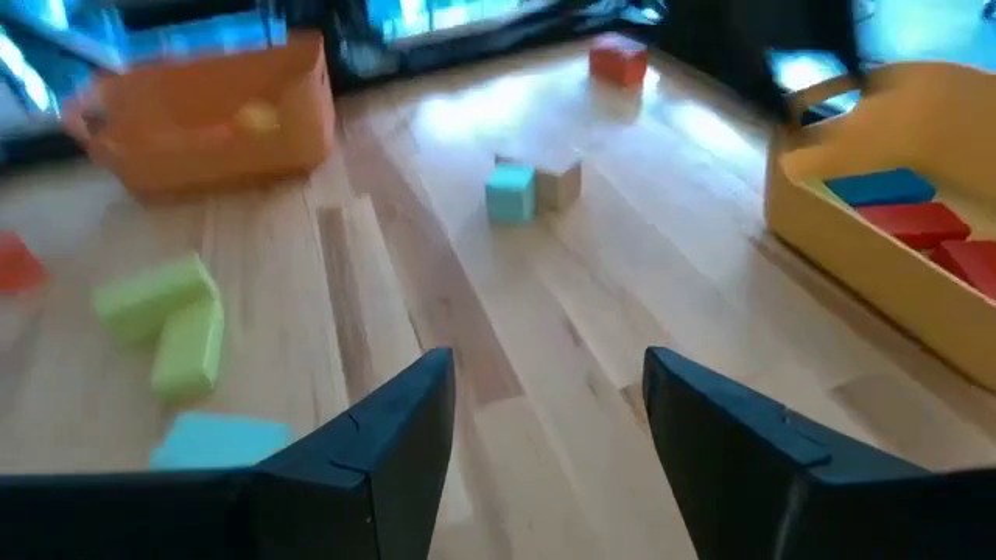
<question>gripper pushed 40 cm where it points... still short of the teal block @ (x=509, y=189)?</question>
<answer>No.</answer>
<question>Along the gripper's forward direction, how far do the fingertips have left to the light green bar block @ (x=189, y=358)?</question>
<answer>Roughly 0.15 m.</answer>
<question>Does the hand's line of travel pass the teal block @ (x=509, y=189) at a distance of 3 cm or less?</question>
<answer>Yes.</answer>
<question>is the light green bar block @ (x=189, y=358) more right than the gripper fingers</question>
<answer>No.</answer>
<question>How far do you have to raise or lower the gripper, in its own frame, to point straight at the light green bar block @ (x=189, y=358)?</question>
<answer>0.08 m down.</answer>
